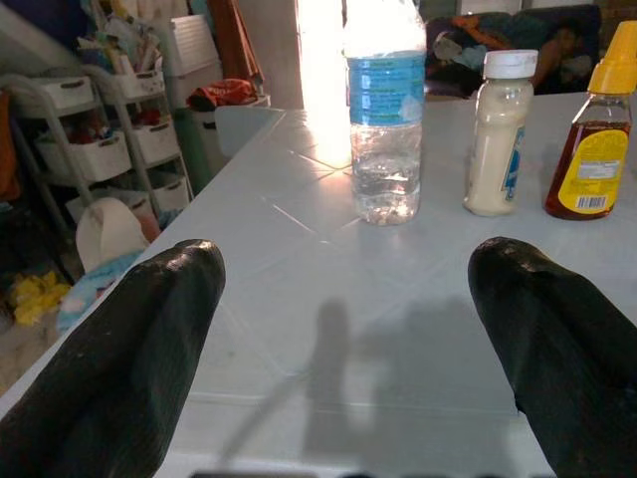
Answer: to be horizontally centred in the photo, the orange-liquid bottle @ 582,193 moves left.
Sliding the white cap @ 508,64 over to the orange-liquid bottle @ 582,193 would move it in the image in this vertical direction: down.
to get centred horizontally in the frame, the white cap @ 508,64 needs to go left.
